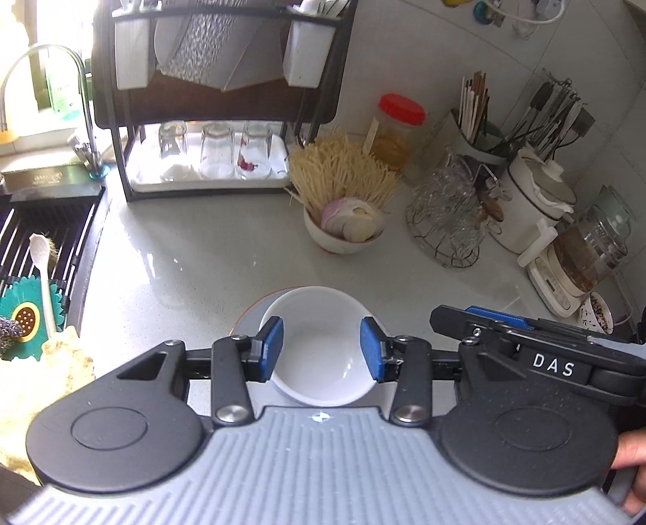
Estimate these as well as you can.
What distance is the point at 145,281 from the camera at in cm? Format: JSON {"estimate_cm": 33.9}
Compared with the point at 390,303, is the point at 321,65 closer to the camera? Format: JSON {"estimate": true}
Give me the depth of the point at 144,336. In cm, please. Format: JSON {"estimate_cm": 29.9}
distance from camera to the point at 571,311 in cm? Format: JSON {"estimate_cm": 48.6}
